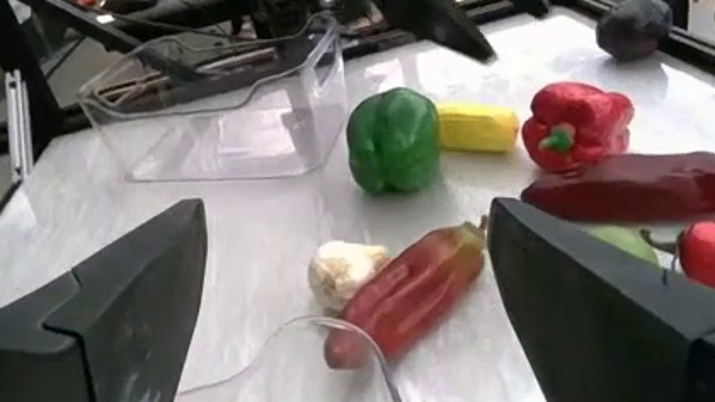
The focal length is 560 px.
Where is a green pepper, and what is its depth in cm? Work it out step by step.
Location: (394, 126)
Edges: (390, 91), (396, 192)
Size in pixels = √((396 - 390)² + (192 - 91)²) = 101 px
Actual size ≈ 8.2 cm
Distance = focal length × actual size / size in pixels = 560 × 8.2 / 101 = 45.5 cm
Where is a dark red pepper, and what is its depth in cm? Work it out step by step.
Location: (574, 133)
Edges: (577, 82), (577, 166)
Size in pixels = 166 - 82 = 84 px
Actual size ≈ 6.5 cm
Distance = focal length × actual size / size in pixels = 560 × 6.5 / 84 = 43.3 cm
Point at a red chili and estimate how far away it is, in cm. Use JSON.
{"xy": [404, 298], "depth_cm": 31.7}
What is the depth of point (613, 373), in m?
0.071
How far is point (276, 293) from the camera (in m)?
0.392
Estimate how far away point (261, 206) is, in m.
0.494
